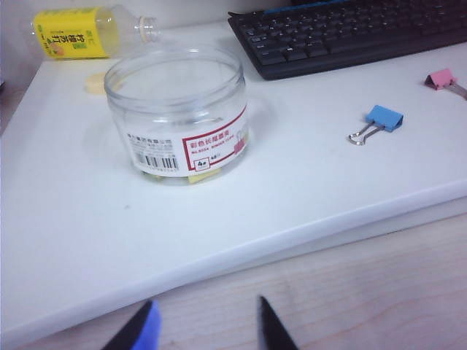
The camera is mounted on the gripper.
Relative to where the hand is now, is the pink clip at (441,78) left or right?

right

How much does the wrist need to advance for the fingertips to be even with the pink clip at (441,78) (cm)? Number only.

25.4

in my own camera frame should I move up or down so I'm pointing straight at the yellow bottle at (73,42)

up

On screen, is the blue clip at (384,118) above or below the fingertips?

above

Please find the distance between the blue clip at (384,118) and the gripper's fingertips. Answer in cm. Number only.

23.7

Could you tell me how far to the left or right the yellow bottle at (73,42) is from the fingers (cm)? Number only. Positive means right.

-20.6

